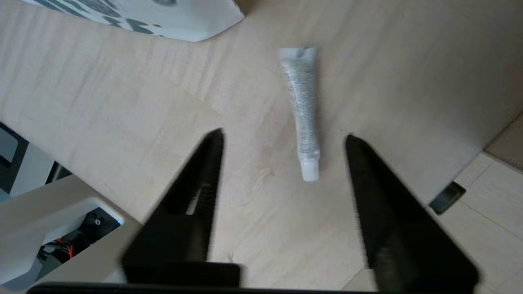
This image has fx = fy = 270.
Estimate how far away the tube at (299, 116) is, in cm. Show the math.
Actual size ≈ 7.0 cm
Edges: (297, 47), (301, 170)
Size in pixels = √((301 − 297)² + (170 − 47)²) = 123 px
Distance = focal length × actual size / size in pixels = 270 × 7.0 / 123 = 15.4 cm
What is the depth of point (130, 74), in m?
0.174
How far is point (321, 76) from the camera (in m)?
0.145
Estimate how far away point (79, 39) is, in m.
0.177
